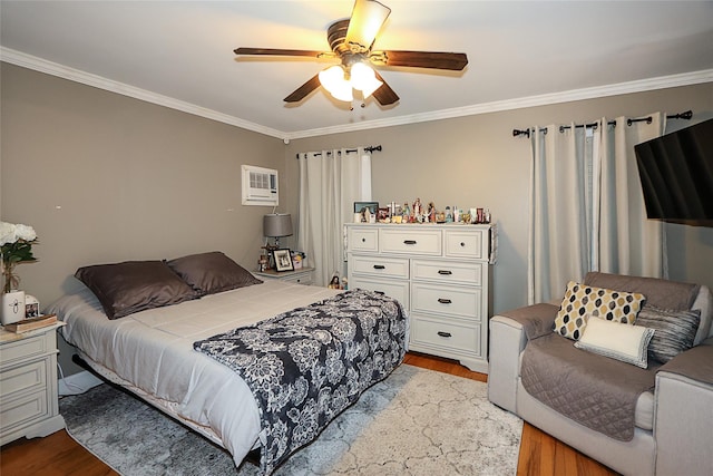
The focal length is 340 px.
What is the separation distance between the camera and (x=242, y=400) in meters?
1.53

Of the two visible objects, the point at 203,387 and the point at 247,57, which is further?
the point at 247,57

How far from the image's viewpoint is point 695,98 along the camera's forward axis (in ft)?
8.94

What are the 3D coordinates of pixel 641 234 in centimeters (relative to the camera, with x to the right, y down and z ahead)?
(238, -3, 287)

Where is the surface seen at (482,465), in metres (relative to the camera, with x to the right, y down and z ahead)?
(0.71, 1.27, 1.92)

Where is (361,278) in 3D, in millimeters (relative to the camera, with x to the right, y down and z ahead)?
(54, 435, 3734)

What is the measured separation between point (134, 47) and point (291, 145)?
249 cm

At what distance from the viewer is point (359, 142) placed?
4.21 meters

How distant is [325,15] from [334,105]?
160cm

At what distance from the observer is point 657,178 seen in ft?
7.97

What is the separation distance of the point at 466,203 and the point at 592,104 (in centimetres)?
137

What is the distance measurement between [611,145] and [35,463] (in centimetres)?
466

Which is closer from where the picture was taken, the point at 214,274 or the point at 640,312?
the point at 640,312

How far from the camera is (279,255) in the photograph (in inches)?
163

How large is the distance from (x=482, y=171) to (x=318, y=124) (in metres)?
2.01

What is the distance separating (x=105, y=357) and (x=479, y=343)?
2884 mm

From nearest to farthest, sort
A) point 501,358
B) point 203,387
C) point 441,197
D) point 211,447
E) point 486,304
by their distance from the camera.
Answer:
point 203,387 < point 211,447 < point 501,358 < point 486,304 < point 441,197

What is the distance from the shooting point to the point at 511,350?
2.38 metres

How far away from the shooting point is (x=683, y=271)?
2816 mm

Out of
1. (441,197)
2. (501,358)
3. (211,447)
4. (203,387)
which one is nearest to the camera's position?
(203,387)

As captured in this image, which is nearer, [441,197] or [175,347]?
[175,347]

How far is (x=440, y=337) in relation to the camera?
330cm

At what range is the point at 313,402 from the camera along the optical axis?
1833 mm
